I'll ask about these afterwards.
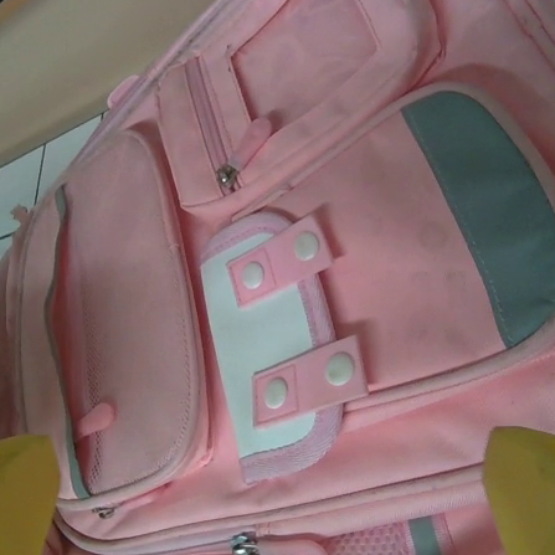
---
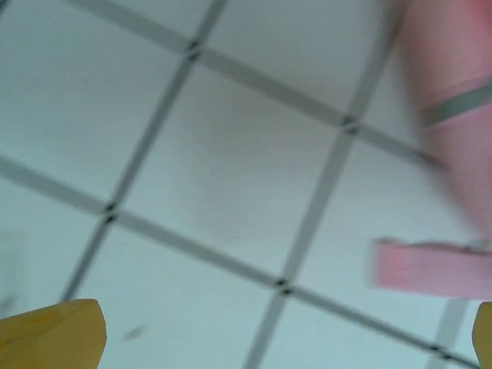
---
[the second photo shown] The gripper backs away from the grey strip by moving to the right.
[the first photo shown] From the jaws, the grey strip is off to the right as seen in the photo.
